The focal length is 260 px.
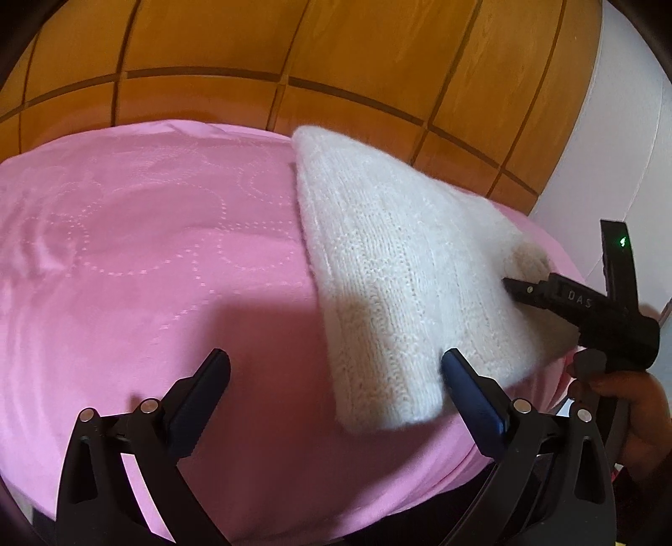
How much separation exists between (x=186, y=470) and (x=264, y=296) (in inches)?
4.29

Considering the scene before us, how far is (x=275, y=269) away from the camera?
0.17 m

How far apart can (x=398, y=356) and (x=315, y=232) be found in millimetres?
98

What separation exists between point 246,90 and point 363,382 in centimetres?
57.1

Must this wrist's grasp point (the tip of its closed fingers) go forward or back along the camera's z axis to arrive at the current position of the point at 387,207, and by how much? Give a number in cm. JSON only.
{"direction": "forward", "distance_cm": 3.7}

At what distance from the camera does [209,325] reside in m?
0.13

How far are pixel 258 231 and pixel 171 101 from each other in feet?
1.51

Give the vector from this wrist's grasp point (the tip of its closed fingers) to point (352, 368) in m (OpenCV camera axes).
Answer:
(0.007, 0.007, -0.015)

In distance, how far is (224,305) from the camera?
13.9cm

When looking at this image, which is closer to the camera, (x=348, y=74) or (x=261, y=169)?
(x=261, y=169)

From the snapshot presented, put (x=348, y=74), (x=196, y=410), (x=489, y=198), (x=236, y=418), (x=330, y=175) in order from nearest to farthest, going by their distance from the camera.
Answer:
(x=196, y=410), (x=236, y=418), (x=330, y=175), (x=348, y=74), (x=489, y=198)

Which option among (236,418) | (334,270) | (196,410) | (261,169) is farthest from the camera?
(261,169)

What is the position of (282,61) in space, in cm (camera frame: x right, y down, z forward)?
(-11.3, -45.5, 38.5)

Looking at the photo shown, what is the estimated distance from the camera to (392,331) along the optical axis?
0.395 feet

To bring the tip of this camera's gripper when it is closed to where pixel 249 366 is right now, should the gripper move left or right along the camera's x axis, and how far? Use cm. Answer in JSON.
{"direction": "left", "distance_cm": 4.3}

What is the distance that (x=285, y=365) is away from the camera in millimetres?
124

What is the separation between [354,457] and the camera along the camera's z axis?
0.324 ft

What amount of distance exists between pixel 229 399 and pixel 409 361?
3.34 inches

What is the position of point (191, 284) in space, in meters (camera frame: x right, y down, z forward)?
(-0.090, 0.003, 0.141)

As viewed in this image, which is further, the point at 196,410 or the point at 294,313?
the point at 294,313

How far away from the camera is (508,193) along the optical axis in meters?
0.87

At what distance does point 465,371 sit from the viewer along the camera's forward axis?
0.09 metres

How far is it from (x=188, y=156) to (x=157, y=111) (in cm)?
25.7

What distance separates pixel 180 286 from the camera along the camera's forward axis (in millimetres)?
137

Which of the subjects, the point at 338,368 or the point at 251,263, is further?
the point at 251,263

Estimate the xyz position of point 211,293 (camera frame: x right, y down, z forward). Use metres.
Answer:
(-0.075, 0.008, 0.142)

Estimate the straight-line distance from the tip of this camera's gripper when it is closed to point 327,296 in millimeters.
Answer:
29
